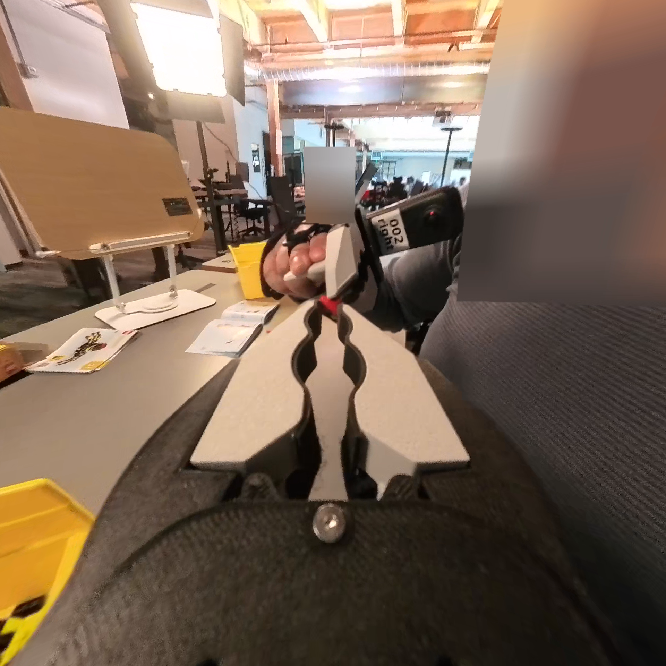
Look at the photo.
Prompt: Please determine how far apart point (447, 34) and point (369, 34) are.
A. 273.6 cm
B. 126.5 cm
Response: B.

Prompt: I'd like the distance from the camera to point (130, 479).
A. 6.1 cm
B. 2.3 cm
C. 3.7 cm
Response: A.

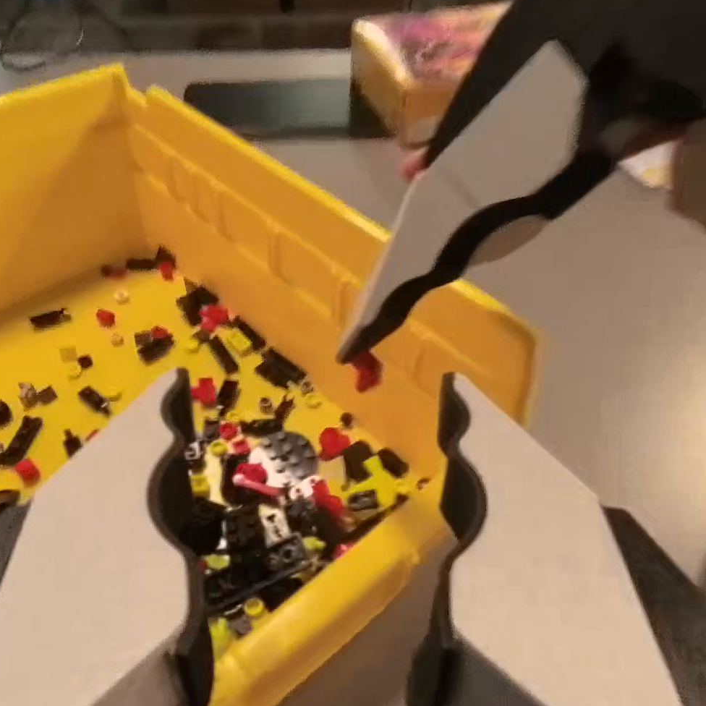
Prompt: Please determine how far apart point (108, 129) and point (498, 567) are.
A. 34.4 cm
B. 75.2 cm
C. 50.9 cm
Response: A.

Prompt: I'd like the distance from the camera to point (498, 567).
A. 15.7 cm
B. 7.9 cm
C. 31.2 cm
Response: B.

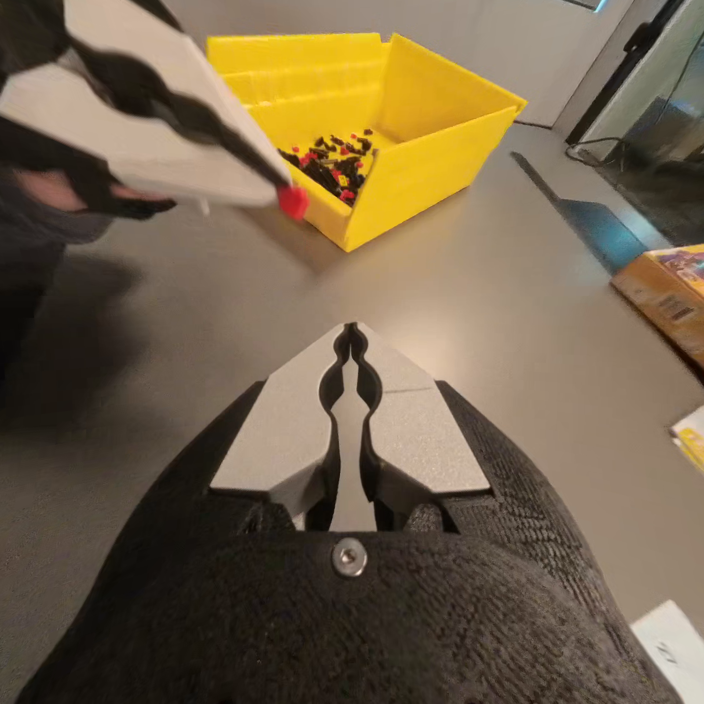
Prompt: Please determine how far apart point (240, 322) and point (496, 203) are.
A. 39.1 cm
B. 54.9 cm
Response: A.

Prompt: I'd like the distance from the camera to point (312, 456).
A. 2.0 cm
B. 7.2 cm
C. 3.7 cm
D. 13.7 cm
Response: B.

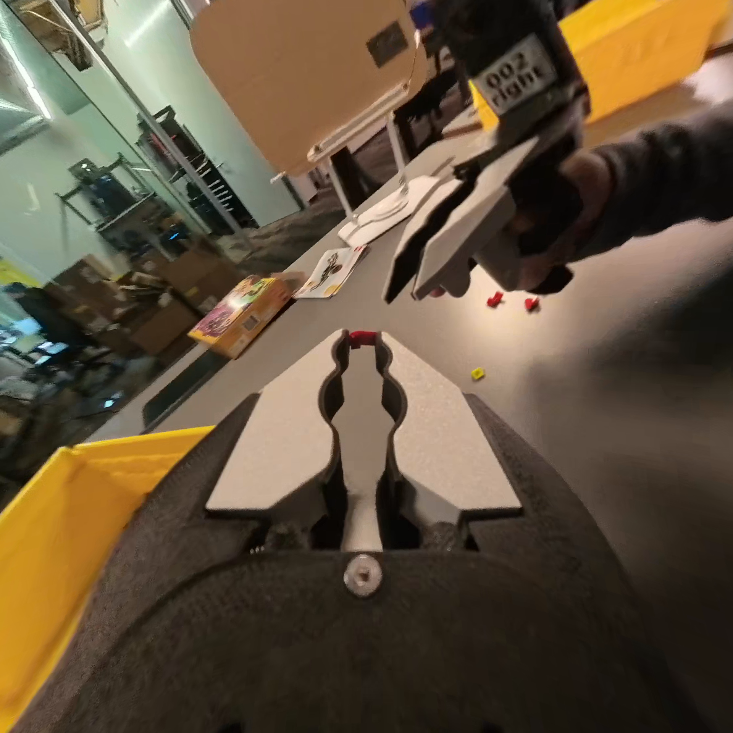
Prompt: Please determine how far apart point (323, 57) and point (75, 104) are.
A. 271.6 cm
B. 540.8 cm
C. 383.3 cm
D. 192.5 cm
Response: C.

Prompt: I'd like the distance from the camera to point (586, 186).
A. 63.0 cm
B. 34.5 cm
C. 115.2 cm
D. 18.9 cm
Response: D.

